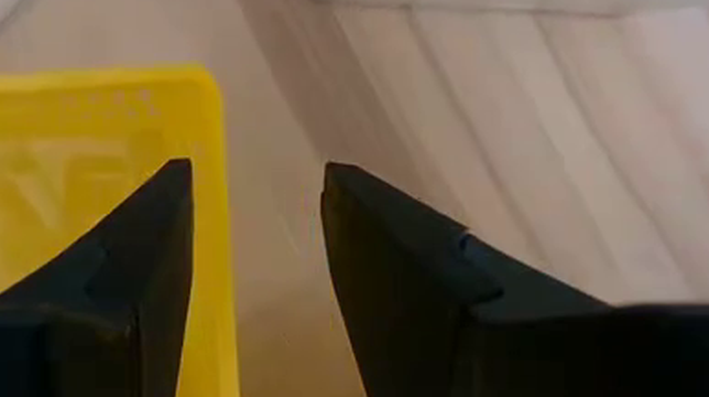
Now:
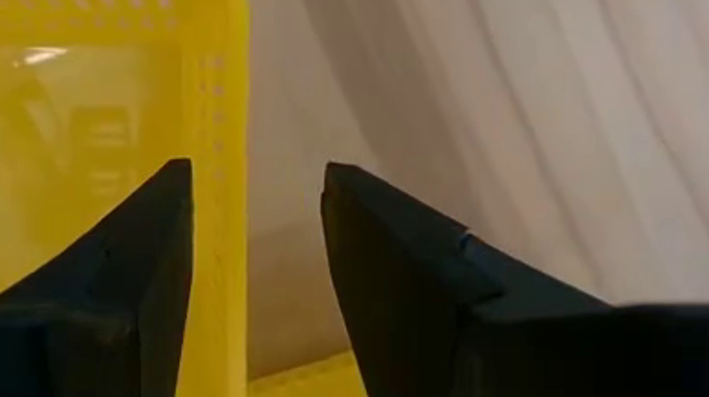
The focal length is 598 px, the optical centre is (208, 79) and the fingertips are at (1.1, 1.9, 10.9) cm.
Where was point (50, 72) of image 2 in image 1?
[40, 147]
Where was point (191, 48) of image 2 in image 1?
[172, 133]
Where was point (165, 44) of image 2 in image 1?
[147, 132]
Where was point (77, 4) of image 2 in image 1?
[65, 103]
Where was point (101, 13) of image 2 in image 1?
[87, 108]
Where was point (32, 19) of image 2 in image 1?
[23, 117]
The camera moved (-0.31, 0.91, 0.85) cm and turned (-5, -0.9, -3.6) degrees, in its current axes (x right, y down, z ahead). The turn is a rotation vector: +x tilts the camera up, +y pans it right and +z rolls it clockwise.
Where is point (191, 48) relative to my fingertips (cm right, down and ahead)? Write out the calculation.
Same point in image 1: (172, 133)
Lens distortion: small
Without the rotation = (172, 133) rotated by (5, 0.9, 3.6) degrees = (180, 79)
Parallax in y = 79 - 48 = 31 px
Pixels from centre = 79 - 79 = 0 px
Depth = (focal length * move down - pixels from centre * move ahead) / parallax = (598 * 0.91 - 0 * 0.85) / 31 = (544.18 - 0) / 31 = 544.18 / 31 = 17.6 cm
Right of the camera = (x - centre x) * depth / focal length = (191 - 208) * 17.6 / 598 = -0.5 cm
Down from the camera = (y - centre y) * depth / focal length = (48 - 79) * 17.6 / 598 = -0.9 cm
Offset = (right, down, depth) - fingertips = (-0.5, -0.9, 17.6) - (1.1, 1.9, 10.9) = (-1.6, -2.8, 6.7) cm
Between the fingers? no
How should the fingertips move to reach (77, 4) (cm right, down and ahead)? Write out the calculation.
Same point in image 1: (65, 103)
Lens distortion: small
Without the rotation = (65, 103) rotated by (5, 0.9, 3.6) degrees = (75, 42)
Parallax in y = 42 - 4 = 38 px
Pixels from centre = 42 - 79 = -37 px
Depth = (focal length * move down - pixels from centre * move ahead) / parallax = (598 * 0.91 - (-37) * 0.85) / 38 = (544.18 - (-31.45)) / 38 = 575.63 / 38 = 15.1 cm
Right of the camera = (x - centre x) * depth / focal length = (77 - 208) * 15.1 / 598 = -3.3 cm
Down from the camera = (y - centre y) * depth / focal length = (4 - 79) * 15.1 / 598 = -1.9 cm
Offset = (right, down, depth) - fingertips = (-3.3, -1.9, 15.1) - (1.1, 1.9, 10.9) = (-4.4, -3.8, 4.2) cm
Between the fingers? no
